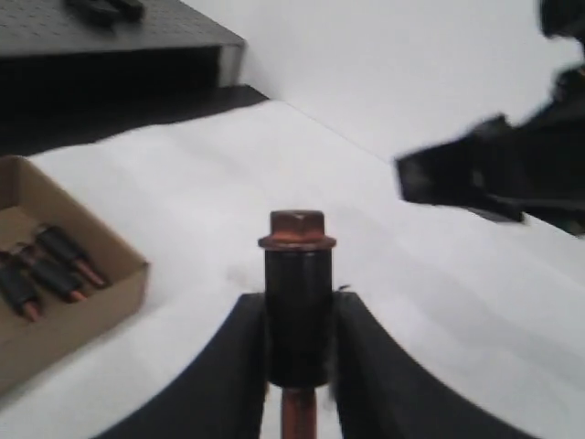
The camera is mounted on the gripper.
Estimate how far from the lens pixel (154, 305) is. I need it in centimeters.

about 35.6 centimeters

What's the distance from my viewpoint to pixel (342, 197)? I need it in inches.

about 22.7 inches

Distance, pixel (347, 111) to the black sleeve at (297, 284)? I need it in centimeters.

about 61.4 centimeters

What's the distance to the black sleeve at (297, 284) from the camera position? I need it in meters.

about 0.106 meters

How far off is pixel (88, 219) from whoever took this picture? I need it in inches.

about 14.2 inches

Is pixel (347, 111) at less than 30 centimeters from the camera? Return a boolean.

false

